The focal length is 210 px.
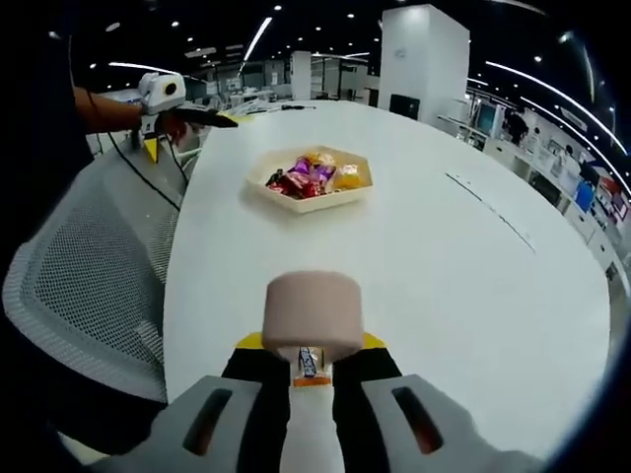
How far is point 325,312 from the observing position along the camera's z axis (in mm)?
56

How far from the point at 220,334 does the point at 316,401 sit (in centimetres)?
10.0

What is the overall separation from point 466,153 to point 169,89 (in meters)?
0.969

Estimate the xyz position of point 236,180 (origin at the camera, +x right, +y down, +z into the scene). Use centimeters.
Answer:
(-14.6, -11.1, 36.7)

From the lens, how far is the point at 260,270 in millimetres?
214

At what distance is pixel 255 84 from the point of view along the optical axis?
4.965 m

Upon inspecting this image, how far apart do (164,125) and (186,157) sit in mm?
1057

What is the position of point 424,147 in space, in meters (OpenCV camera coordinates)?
(0.379, -0.312, 0.587)

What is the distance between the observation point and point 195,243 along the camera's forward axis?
0.243 metres

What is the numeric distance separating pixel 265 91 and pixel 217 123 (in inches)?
222.64

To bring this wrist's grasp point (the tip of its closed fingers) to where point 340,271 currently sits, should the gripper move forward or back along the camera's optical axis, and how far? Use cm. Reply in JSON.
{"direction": "forward", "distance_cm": 8.6}

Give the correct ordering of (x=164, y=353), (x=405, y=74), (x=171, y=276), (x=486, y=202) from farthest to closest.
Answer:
1. (x=405, y=74)
2. (x=486, y=202)
3. (x=171, y=276)
4. (x=164, y=353)

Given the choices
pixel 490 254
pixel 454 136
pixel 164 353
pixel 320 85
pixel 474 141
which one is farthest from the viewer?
pixel 320 85

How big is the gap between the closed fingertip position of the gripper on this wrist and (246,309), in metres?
0.090

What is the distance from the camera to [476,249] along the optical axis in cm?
23.4

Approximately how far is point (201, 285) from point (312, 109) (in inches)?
47.08

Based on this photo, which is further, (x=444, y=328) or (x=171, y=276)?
(x=171, y=276)

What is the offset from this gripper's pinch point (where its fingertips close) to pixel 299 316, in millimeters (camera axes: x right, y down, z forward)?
(-15, -33, -72)

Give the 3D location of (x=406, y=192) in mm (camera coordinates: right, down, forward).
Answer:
(168, -83, 340)

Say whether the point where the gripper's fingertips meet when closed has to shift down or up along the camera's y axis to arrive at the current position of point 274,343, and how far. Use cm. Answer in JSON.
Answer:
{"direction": "up", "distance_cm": 2.4}

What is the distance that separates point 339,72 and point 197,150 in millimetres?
5592

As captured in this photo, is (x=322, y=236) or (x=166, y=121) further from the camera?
(x=166, y=121)

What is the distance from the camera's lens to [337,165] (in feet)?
1.291

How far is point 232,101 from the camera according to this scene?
4.381m

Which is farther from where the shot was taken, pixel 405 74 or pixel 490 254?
pixel 405 74

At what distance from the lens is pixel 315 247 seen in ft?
0.786

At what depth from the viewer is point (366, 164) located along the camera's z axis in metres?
0.348
